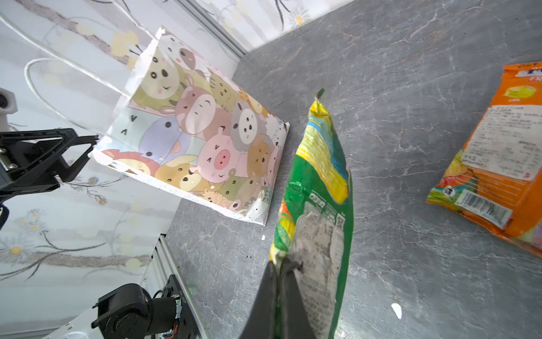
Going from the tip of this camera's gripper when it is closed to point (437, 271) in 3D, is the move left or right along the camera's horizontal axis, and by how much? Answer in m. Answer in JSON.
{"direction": "right", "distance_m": 0.157}

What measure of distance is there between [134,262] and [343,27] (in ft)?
2.97

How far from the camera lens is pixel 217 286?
1.314ft

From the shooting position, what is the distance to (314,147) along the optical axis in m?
0.11

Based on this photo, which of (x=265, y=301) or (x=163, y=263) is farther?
(x=163, y=263)

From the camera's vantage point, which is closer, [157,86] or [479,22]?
[157,86]

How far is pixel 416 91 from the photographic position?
258 millimetres

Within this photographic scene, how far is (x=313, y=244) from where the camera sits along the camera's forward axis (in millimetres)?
94

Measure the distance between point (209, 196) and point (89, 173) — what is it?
535 millimetres

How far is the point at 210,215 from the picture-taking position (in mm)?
514

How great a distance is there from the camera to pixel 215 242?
457 mm

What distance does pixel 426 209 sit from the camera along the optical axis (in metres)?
0.21

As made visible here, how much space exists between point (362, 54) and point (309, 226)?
0.35 m

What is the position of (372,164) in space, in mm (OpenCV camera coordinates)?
(130, 2, 266)

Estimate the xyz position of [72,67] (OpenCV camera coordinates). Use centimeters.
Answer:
(-55.1, -23.6, 51.1)

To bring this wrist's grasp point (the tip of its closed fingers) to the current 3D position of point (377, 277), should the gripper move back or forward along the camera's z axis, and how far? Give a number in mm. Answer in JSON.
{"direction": "forward", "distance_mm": 124}

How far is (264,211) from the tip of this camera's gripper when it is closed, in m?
0.26

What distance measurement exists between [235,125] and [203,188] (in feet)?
0.30

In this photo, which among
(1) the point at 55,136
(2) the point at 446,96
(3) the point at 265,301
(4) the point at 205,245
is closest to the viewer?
(3) the point at 265,301

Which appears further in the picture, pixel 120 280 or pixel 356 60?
pixel 120 280

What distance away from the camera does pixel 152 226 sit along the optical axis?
0.68 metres

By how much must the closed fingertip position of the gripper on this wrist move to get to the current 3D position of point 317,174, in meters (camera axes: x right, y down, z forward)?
(0.023, -0.044, 0.012)

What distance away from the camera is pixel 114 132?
0.586 feet

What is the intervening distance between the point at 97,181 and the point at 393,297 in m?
0.76

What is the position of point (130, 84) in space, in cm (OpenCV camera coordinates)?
(-14.4, -7.1, 18.6)

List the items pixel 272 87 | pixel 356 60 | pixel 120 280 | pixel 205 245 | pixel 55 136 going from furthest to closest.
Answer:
pixel 120 280 → pixel 272 87 → pixel 205 245 → pixel 356 60 → pixel 55 136

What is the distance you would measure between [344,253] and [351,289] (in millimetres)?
168
